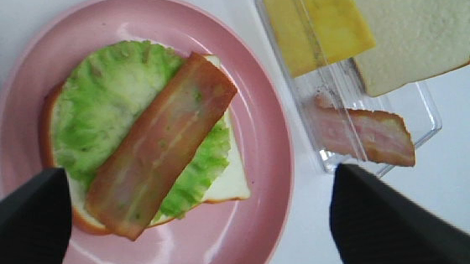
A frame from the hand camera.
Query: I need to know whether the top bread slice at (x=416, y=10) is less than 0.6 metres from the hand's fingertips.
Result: Yes.
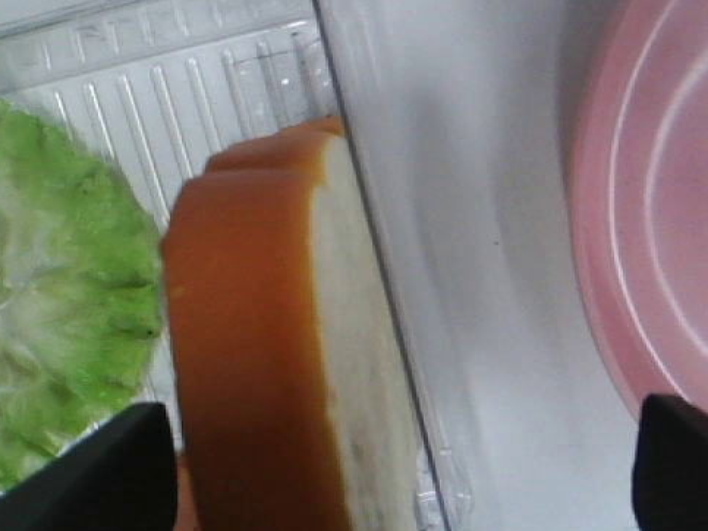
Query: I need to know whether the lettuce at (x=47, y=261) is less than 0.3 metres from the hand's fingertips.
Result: Yes.
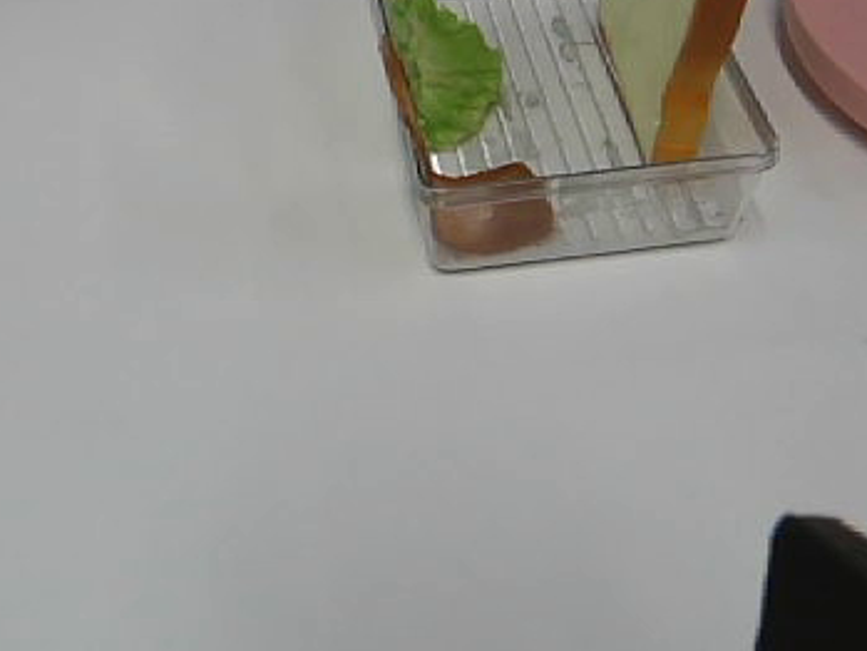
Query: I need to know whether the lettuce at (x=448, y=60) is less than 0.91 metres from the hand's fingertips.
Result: Yes.
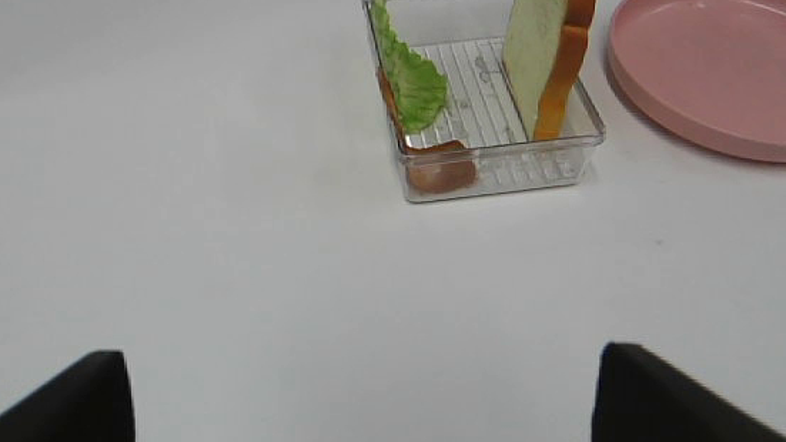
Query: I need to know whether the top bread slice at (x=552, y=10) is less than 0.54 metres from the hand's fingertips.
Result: Yes.
